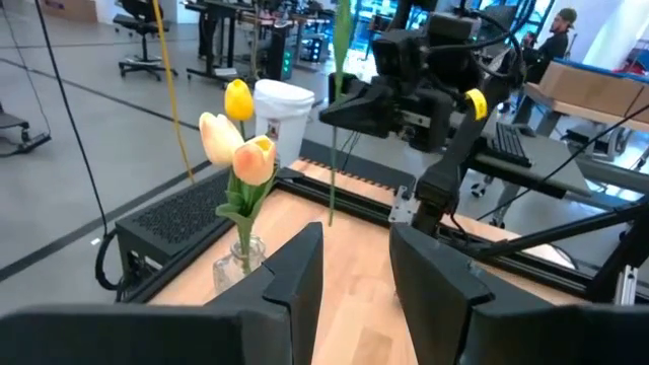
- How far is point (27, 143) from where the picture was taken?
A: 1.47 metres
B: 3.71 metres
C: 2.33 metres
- C
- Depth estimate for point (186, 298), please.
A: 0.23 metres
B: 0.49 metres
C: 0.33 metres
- B
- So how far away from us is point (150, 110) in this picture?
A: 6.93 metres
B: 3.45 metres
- B
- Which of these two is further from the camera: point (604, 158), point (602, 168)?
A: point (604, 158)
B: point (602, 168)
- A
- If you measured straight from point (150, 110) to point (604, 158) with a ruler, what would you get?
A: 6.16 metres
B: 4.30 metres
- B
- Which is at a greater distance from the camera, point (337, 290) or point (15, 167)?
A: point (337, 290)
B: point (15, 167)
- B
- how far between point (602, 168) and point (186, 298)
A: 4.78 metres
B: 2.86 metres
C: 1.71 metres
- B
